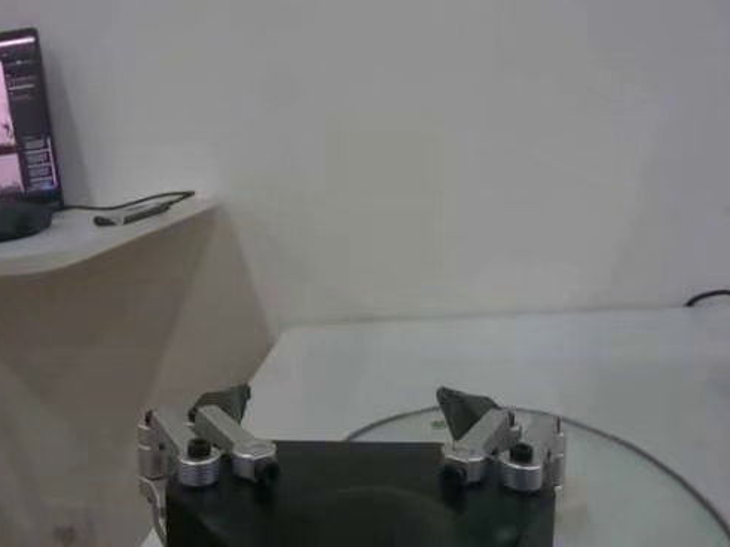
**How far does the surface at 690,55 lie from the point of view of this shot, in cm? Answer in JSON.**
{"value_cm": 59.9}

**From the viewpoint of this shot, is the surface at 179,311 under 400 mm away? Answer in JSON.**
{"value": false}

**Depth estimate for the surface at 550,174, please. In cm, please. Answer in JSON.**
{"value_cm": 64.8}

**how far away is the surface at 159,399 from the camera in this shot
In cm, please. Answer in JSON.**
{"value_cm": 80.2}

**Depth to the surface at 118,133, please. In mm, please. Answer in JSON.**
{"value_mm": 690}

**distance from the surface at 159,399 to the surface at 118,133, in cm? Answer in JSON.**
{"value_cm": 43.4}

